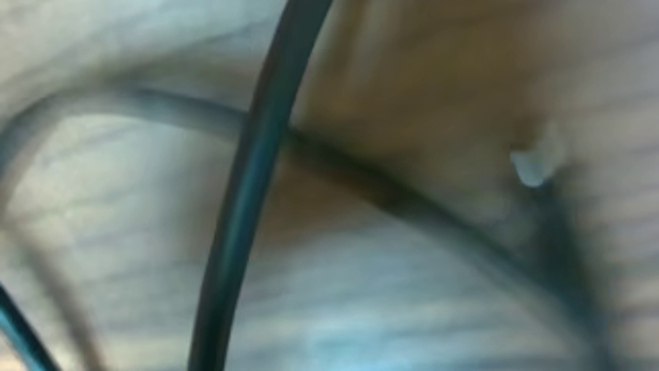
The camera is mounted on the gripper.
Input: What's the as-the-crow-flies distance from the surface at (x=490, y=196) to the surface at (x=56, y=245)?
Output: The distance separating the surface at (x=490, y=196) and the surface at (x=56, y=245) is roughly 8.0 cm.
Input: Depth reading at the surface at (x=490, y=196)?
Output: Relative to the camera, the surface at (x=490, y=196) sits at a depth of 11.7 cm.
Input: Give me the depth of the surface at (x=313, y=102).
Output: From where the picture was taken, the surface at (x=313, y=102) is about 11.3 cm away.
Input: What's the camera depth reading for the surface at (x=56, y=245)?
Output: The distance from the camera to the surface at (x=56, y=245) is 12.2 cm.
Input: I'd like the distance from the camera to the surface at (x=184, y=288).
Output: The camera sees the surface at (x=184, y=288) at a depth of 12.4 cm.
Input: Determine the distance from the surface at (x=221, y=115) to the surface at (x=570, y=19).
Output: The distance from the surface at (x=221, y=115) to the surface at (x=570, y=19) is 5.6 cm.
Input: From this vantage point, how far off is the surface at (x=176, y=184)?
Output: The camera sees the surface at (x=176, y=184) at a depth of 11.8 cm.
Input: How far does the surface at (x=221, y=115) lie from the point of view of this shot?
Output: From the lens, the surface at (x=221, y=115) is about 11.4 cm away.
